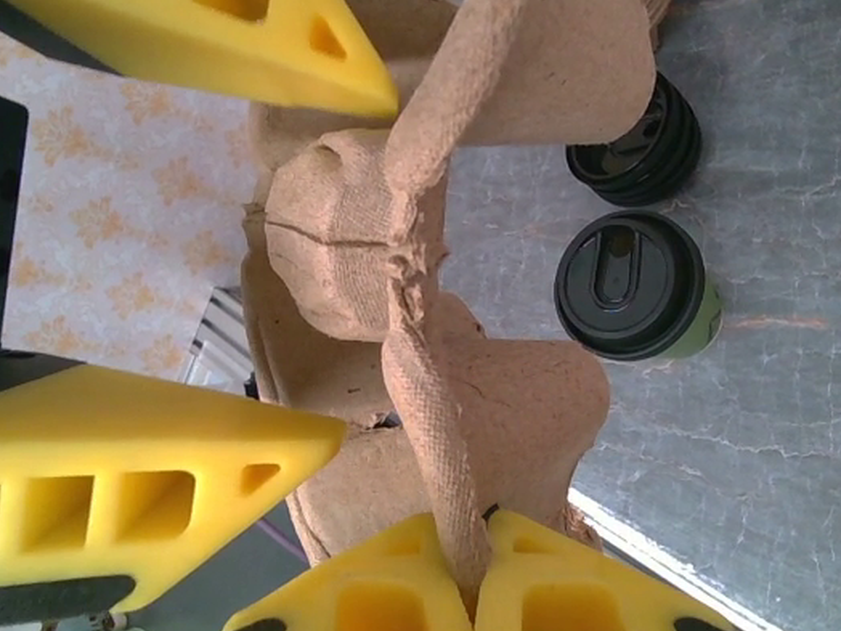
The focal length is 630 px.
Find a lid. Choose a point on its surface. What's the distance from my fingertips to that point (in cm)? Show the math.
Where the fingertips would meet: at (477, 545), depth ≈ 9.3 cm
Lid: at (631, 270), depth ≈ 35.2 cm
Ahead = object depth - fingertip depth = 35.2 - 9.3 = 25.9 cm
Right of the fingertips ≈ 8.7 cm
Down from the fingertips ≈ -5.7 cm
Total distance = √(ahead² + right² + down²) = √(25.9² + 8.7² + (-5.7)²) = 27.9 cm
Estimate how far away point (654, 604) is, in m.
0.065
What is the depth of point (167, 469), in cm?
9.8
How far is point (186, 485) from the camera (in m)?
0.100
